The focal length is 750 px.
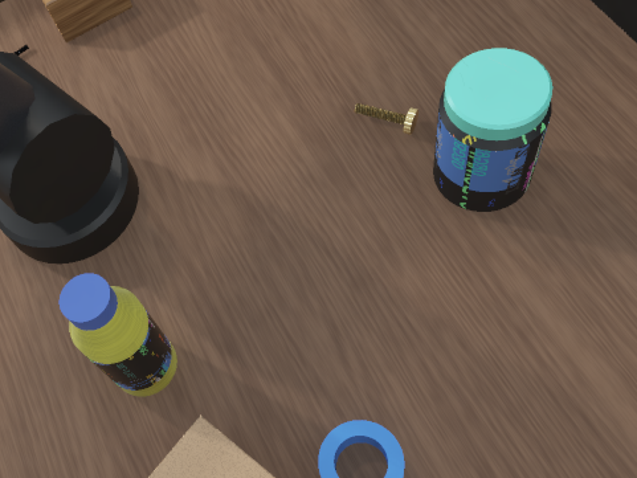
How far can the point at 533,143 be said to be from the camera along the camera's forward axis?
47.6 cm

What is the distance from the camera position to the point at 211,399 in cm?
49.2

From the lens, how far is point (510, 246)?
52.7 cm

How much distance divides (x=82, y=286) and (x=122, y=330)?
3.5cm

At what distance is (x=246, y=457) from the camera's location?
42.6 cm

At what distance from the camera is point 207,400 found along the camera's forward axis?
1.614 ft

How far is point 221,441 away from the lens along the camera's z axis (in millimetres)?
432

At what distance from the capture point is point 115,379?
1.525 feet

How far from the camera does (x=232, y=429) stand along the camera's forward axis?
0.481 m

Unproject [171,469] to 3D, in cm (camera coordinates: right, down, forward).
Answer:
(-8.6, 13.5, 42.6)

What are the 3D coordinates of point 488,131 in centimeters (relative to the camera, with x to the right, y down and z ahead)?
(9.9, -6.3, 45.9)

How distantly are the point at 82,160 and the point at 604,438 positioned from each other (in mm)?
370

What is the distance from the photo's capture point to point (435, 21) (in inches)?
24.70

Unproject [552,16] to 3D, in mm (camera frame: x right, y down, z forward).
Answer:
(182, -174, 618)
